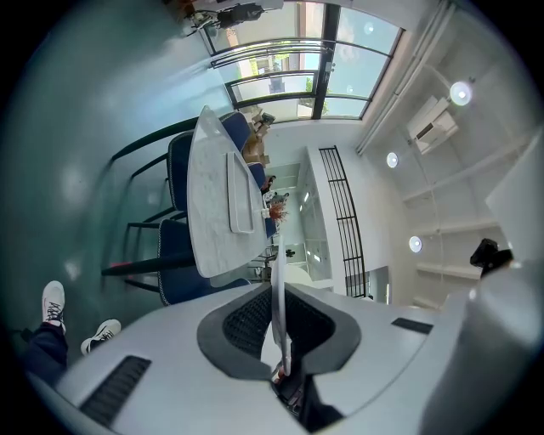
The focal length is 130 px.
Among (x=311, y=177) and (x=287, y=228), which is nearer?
(x=311, y=177)

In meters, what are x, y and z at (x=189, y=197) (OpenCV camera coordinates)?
(-0.210, -0.053, 0.283)

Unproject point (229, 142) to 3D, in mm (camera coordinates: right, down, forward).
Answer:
(-238, -417, 620)

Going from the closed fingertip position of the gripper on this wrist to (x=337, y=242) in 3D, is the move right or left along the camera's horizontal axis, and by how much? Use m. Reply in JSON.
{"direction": "right", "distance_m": 2.182}

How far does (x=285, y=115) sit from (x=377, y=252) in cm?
568.3

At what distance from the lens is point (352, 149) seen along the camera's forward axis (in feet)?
15.136

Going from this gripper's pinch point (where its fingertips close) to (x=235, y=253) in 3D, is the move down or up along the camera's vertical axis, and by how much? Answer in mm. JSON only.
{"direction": "down", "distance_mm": 94}

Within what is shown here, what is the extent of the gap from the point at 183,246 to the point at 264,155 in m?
5.048

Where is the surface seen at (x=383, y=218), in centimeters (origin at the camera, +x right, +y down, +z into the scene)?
(408.4, 0.0, 392.7)

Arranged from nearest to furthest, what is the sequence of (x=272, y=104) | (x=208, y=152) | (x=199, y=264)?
(x=199, y=264) < (x=208, y=152) < (x=272, y=104)

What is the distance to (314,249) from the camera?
5.178 meters

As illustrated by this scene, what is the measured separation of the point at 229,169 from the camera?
540mm

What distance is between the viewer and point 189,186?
286mm

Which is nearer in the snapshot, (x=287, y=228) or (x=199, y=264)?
(x=199, y=264)

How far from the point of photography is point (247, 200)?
0.779 m

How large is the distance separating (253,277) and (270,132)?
14.460ft

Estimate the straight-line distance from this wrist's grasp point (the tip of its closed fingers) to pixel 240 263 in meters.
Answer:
0.497

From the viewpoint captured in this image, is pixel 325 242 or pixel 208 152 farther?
pixel 325 242

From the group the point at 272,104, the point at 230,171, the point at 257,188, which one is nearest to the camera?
the point at 230,171

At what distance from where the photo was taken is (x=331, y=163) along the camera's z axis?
4622 millimetres

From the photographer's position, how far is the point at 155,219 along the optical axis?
2.087 feet

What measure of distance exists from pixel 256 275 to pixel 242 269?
1.361 feet

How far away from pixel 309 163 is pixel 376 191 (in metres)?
2.837

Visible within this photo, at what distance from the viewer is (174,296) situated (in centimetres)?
44.7

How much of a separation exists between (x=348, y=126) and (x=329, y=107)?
1.012 metres

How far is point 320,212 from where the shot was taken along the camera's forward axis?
442.6cm

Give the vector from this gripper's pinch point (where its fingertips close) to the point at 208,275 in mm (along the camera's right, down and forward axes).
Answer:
(-183, 101, 199)
